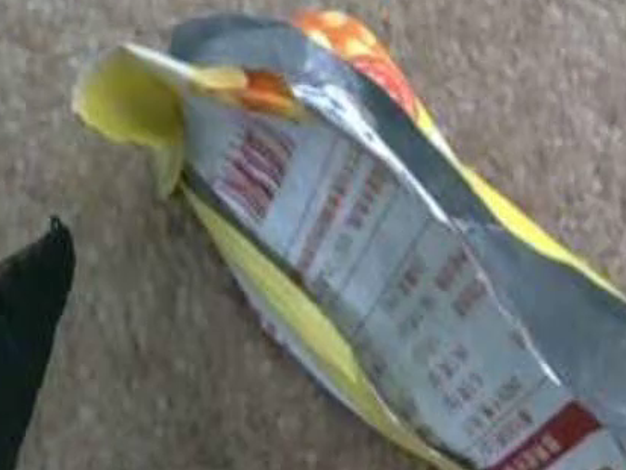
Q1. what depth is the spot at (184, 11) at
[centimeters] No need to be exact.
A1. 15 centimeters

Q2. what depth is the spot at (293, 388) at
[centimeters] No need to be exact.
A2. 13 centimeters

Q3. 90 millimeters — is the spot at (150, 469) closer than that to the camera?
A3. No

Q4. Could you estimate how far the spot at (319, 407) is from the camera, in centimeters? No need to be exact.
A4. 13 centimeters

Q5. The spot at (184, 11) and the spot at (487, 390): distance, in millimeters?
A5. 83 millimeters

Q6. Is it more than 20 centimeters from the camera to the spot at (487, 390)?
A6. No

